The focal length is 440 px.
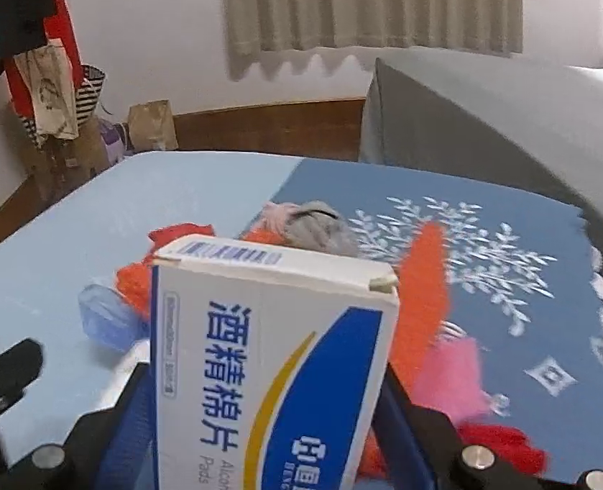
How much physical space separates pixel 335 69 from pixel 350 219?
188.3 cm

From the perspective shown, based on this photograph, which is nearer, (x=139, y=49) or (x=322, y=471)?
(x=322, y=471)

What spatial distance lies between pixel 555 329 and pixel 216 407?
268 millimetres

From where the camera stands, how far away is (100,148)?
1.81 m

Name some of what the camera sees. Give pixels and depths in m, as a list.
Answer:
- box (269, 405): 0.097 m

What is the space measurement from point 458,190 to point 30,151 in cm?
168.2

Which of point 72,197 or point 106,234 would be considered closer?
point 106,234

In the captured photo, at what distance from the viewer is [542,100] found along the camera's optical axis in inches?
39.16

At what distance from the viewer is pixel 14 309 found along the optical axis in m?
0.32

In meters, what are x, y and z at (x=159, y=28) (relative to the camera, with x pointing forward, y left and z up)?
(1.860, 0.662, 1.052)

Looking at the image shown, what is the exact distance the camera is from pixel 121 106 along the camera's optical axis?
2.04 metres

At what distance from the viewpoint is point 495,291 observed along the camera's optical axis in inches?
12.31

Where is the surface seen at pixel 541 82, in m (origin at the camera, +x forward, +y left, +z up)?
(1.177, -0.765, 0.515)

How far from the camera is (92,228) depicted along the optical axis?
1.396 ft

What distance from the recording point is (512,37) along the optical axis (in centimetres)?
196.1

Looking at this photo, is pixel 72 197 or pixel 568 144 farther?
pixel 568 144

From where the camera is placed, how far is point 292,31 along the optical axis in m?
1.92

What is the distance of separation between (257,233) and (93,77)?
5.142 ft
